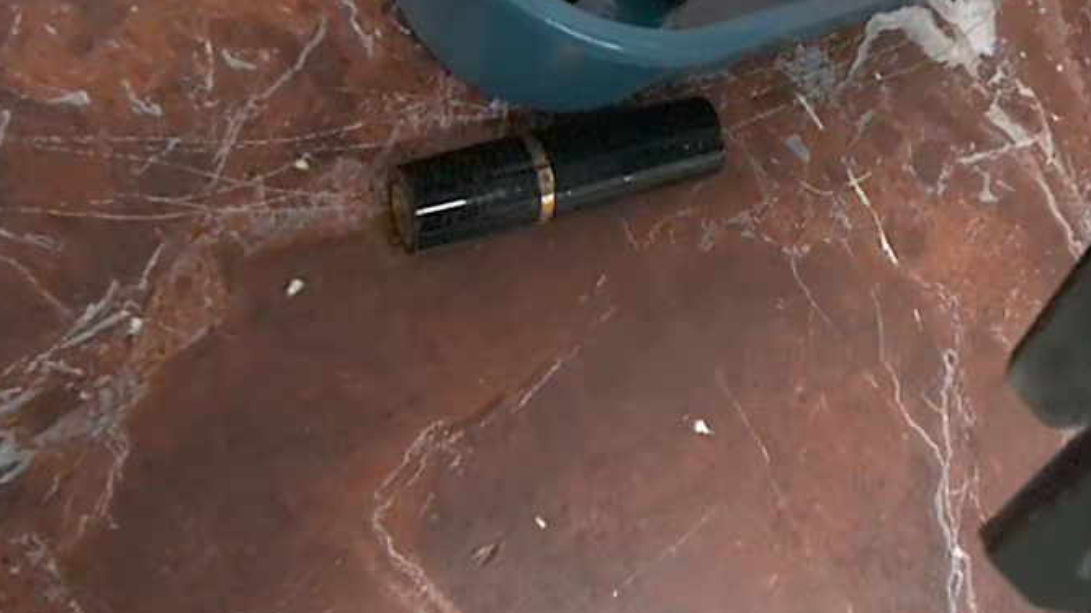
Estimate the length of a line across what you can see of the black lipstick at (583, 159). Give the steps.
Real size ≈ 8.1 cm
Edge pixels: (388, 212), (720, 123)
Size in the image = √((720 - 388)² + (212 - 123)²) = 344 px
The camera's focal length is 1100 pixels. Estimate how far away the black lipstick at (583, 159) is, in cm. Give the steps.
Distance from the camera = focal length · real size / size in the image = 1100 · 8.1 / 344 = 25.9 cm
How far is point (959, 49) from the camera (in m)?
0.338
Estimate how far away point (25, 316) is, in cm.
21.0
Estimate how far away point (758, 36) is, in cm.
22.2
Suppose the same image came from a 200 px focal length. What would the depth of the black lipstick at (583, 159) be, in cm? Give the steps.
Distance from the camera = focal length · real size / size in the image = 200 · 8.1 / 344 = 4.7 cm
